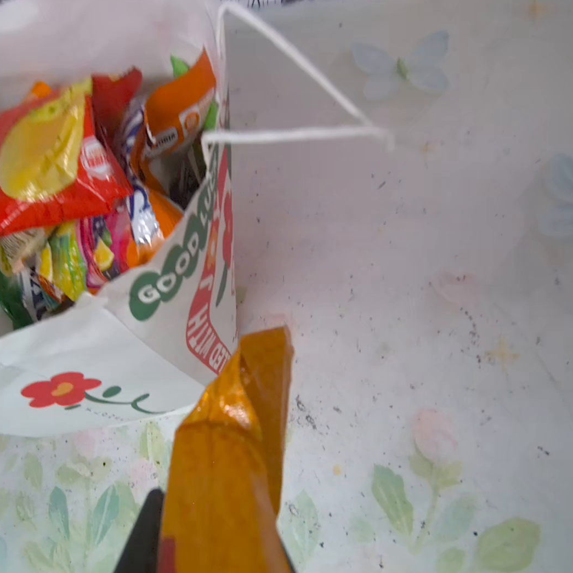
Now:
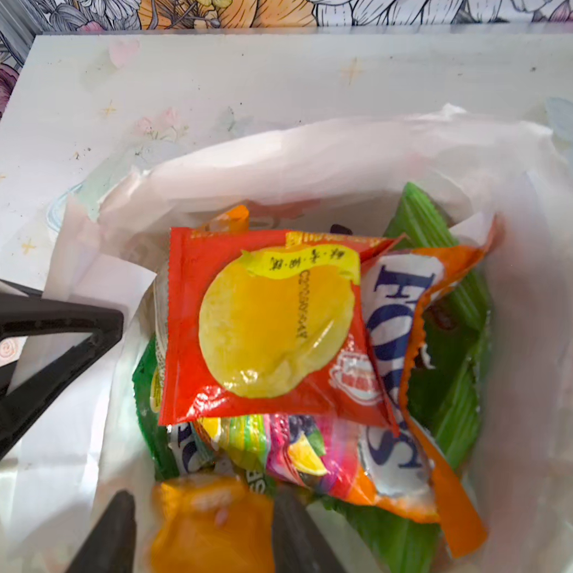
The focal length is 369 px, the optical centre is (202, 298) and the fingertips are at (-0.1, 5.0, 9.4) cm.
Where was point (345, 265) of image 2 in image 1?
[84, 87]
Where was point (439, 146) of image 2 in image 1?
[158, 4]
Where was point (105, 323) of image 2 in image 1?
out of view
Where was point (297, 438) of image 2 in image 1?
[97, 244]
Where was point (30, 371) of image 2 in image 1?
out of view
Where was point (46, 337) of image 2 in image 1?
out of view
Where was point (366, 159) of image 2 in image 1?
[123, 30]
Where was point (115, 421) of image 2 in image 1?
out of view
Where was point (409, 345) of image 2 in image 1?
[139, 128]
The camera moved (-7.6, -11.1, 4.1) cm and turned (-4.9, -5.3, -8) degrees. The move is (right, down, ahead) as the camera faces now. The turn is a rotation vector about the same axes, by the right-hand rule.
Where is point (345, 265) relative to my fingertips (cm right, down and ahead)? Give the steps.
Same point in image 1: (84, 87)
Lens distortion: small
Corrected for the turn = (84, 87) rotated by (4.9, 5.3, 8) degrees = (148, 35)
Shift in y = 35 - 265 = -230 px
Pixels from centre = 35 - 298 = -263 px
Depth = (focal length * move down - pixels from centre * move ahead) / shift = (369 * (-11.1) - (-263) * 4.1) / (-230) = (-4095.9 - (-1078.3)) / (-230) = -3017.6 / (-230) = 13.1 cm
Right of the camera = (x - centre x) * depth / focal length = (345 - 202) * 13.1 / 369 = 5.1 cm
Down from the camera = (y - centre y) * depth / focal length = (265 - 298) * 13.1 / 369 = -1.2 cm
Offset = (right, down, depth) - fingertips = (5.1, -1.2, 13.1) - (-0.1, 5.0, 9.4) = (5.2, -6.2, 3.7) cm
If I closed now, would that point be between the fingertips? no
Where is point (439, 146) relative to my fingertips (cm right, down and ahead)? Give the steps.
Same point in image 1: (158, 4)
Lens distortion: small, but non-square pixels can throw off triangulation
Depth by eye ≈ 14.1 cm
Right of the camera ≈ 9.1 cm
Down from the camera ≈ -5.5 cm
Offset = (right, down, depth) - fingertips = (9.1, -5.5, 14.1) - (-0.1, 5.0, 9.4) = (9.2, -10.5, 4.7) cm
If I closed now, would that point be between the fingertips? no
